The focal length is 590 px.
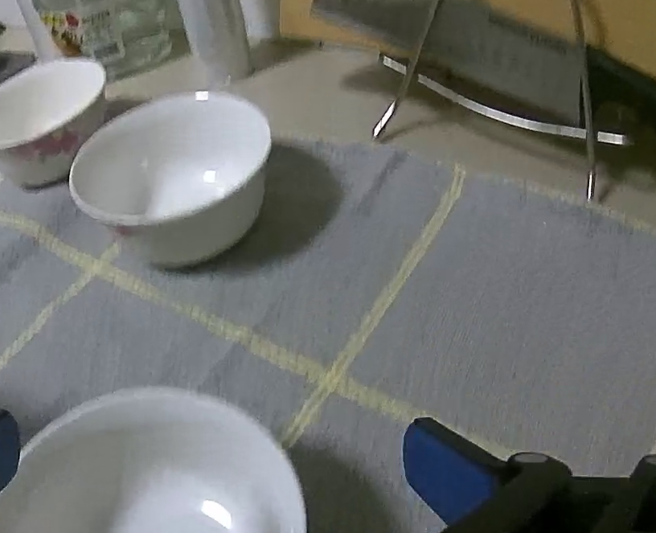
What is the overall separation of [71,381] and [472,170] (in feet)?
0.820

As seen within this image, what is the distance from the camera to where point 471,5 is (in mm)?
299

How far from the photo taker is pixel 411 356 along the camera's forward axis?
10.31 inches

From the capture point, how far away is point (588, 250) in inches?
11.64

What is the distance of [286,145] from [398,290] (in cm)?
14.0

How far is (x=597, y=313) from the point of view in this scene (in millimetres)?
268

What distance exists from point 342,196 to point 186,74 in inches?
8.47

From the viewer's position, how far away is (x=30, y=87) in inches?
15.50

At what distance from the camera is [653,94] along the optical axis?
10.41 inches

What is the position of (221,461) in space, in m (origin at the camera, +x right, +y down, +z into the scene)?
(-0.034, 0.065, 0.190)

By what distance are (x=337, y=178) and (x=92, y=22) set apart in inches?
9.86

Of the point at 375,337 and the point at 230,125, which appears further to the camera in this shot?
the point at 230,125

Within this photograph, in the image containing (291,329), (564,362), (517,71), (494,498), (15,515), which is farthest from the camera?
(517,71)

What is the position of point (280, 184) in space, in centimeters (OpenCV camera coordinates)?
(-2.7, -4.8, 35.1)

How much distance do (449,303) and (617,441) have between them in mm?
103

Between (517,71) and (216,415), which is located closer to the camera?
(216,415)

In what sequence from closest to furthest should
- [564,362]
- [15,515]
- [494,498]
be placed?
[494,498] < [15,515] < [564,362]

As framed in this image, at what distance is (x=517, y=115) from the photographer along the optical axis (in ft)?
1.155

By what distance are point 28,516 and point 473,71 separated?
30.9 centimetres

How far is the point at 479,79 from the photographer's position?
324 mm

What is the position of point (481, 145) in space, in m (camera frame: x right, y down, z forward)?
(0.099, -0.076, 0.365)

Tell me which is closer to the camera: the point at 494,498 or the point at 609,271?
the point at 494,498

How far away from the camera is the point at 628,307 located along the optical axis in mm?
269
